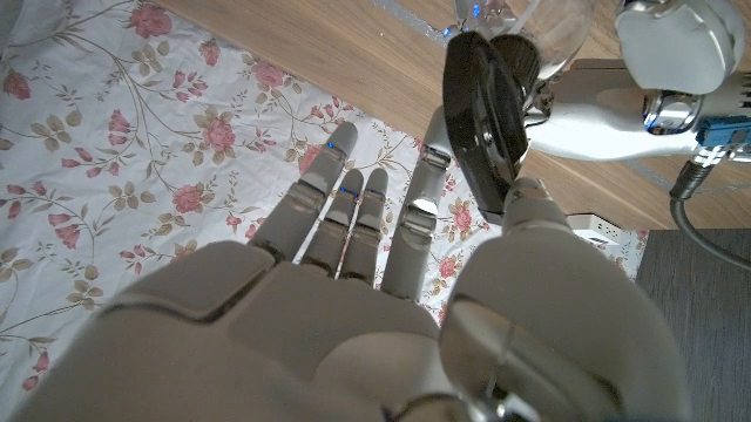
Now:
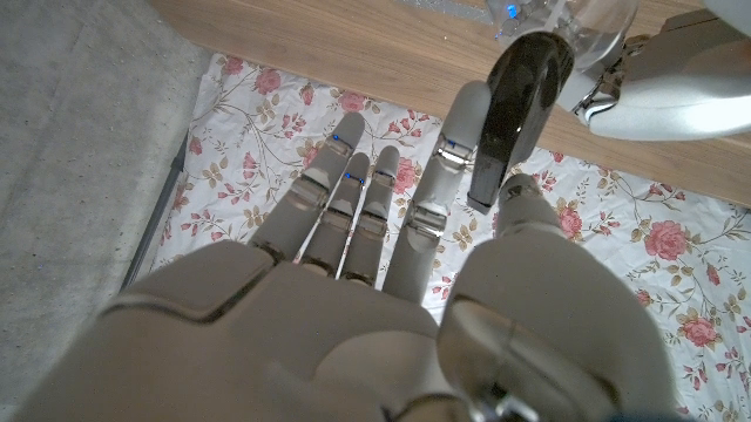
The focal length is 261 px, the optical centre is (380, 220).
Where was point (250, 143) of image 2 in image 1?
[121, 98]
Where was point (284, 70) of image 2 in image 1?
[177, 14]
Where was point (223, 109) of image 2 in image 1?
[72, 42]
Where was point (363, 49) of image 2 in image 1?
[291, 19]
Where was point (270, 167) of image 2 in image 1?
[153, 134]
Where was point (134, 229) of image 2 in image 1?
out of view
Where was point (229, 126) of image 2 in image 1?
[83, 68]
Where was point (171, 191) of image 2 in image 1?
out of view
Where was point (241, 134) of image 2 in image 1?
[105, 83]
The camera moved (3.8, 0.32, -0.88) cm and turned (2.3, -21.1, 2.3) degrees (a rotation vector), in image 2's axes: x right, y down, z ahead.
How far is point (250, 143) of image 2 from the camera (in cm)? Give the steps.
Match in image 1: (121, 98)
Lens distortion: small, but non-square pixels can throw off triangulation
Depth: about 60.7 cm
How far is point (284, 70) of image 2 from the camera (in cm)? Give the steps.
Match in image 1: (177, 14)
Lens distortion: small, but non-square pixels can throw off triangulation
Depth: about 60.1 cm
